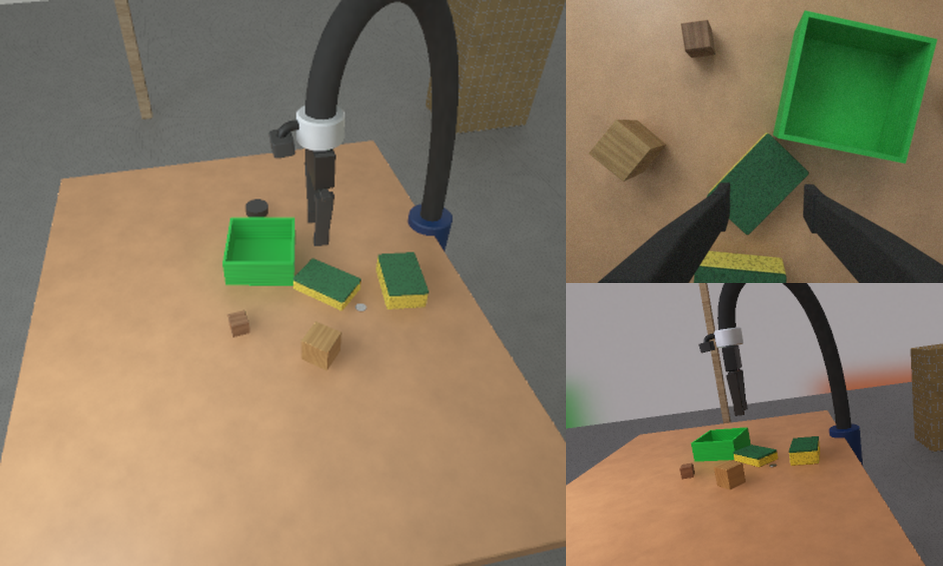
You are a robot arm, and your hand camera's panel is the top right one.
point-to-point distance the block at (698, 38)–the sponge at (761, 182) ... 17.6 centimeters
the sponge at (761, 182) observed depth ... 27.6 centimeters
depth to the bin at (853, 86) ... 29.2 centimeters
